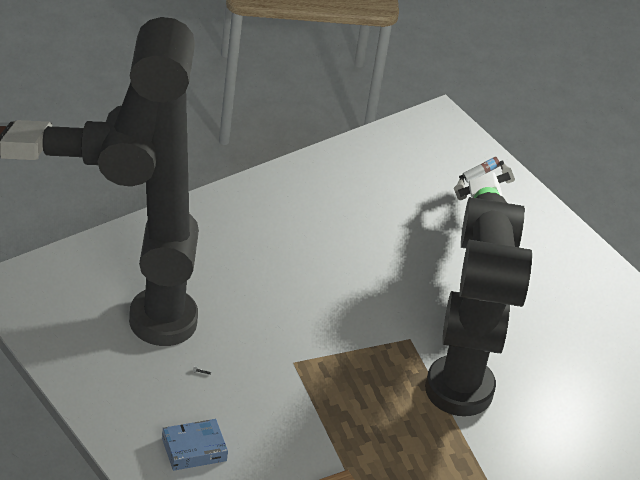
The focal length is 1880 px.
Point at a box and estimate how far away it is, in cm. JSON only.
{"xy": [194, 444], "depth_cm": 302.7}
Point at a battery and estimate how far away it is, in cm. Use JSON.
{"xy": [481, 169], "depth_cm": 348.0}
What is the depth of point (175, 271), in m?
3.10
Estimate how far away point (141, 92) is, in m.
2.85
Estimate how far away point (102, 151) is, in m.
2.92
